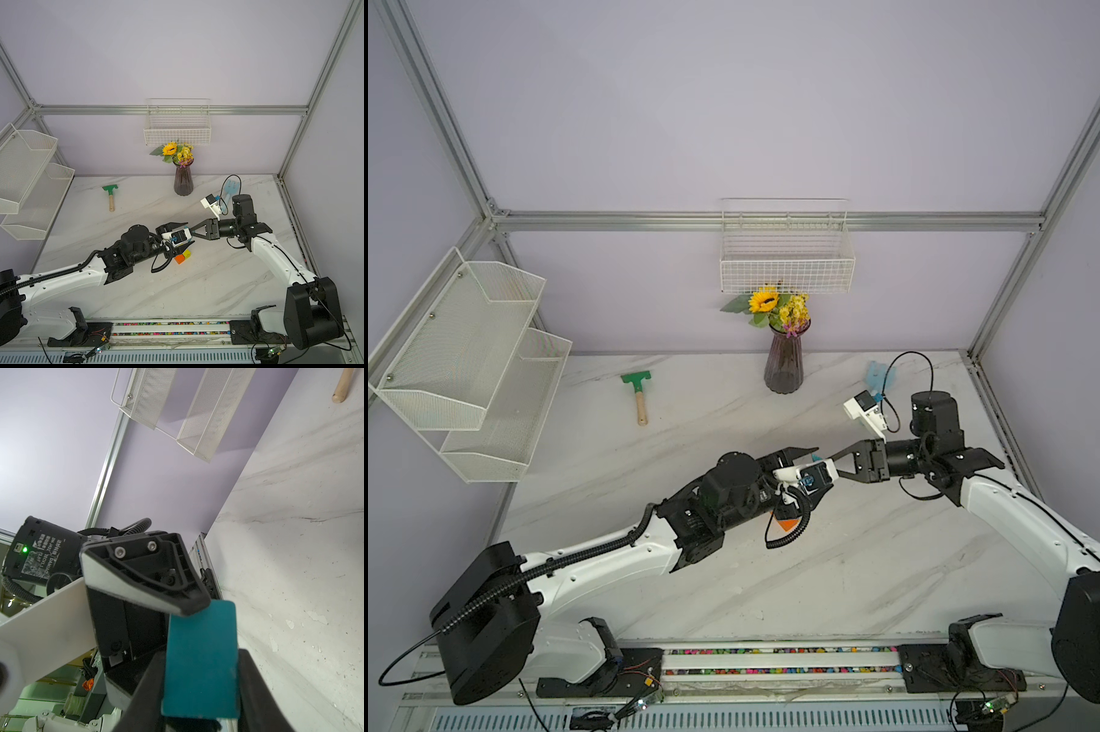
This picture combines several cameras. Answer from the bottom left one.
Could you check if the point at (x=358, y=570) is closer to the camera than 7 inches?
nope
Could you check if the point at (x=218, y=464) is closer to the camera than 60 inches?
yep
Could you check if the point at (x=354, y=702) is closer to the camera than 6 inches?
nope
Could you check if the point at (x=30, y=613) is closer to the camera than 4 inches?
nope
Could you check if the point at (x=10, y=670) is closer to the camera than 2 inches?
nope
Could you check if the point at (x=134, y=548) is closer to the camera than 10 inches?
yep
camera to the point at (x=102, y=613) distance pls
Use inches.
about 5.6 inches
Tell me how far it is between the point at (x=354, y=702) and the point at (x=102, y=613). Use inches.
about 11.2 inches
